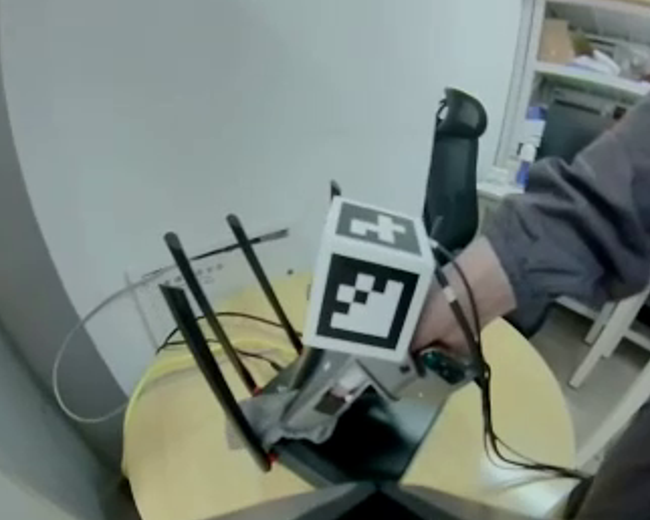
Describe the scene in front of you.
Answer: A person's arm in a dark grey sleeve reaches in from the right, holding a device topped with a patterned marker block over a light-coloured table. A dark device with several black antennas sits on the table near some cables, with a grey cloth against it. Behind are a pale wall, a black office chair and shelves holding assorted items.
Judge whether the router located at (372, 438) lies more than 20 inches away from the camera. Answer yes or no.
Answer: No
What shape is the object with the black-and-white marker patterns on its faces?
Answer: Roughly a cube
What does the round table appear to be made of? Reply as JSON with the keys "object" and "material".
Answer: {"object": "round table", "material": "wood or wood-effect laminate"}
